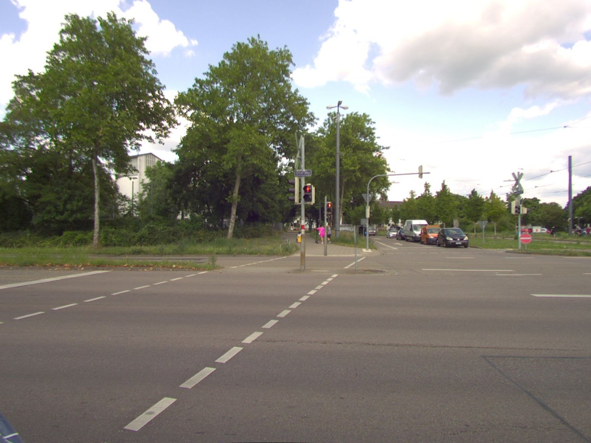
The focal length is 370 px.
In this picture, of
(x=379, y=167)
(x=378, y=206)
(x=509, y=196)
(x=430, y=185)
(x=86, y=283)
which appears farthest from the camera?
(x=378, y=206)

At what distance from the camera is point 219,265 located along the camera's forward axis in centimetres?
1474

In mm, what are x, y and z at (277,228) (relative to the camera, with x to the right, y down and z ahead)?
(-2583, 971, 53633)

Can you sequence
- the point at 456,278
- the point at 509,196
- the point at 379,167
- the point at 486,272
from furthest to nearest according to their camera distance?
the point at 509,196, the point at 379,167, the point at 486,272, the point at 456,278

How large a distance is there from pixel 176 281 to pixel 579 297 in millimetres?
9088

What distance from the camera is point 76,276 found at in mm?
10465

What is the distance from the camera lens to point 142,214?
32464 millimetres

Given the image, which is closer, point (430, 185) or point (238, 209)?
point (238, 209)

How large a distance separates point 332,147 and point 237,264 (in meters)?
26.2

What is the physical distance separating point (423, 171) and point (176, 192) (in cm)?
2031

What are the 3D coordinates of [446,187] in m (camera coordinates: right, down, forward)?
(17.27, -3.80, 43.53)

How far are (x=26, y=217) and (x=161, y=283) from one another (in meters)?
27.9

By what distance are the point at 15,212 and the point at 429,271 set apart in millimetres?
30181

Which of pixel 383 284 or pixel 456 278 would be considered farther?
pixel 456 278

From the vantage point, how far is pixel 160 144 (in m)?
24.7

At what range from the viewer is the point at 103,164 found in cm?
3063

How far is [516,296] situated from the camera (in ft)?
26.0

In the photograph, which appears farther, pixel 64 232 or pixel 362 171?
pixel 362 171

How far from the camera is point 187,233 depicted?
28.3 metres

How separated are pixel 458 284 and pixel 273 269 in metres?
5.96

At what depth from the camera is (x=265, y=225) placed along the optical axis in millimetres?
39531

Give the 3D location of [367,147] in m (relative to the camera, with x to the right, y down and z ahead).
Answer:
(7.05, -7.08, 36.90)

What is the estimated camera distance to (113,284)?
9.22 meters
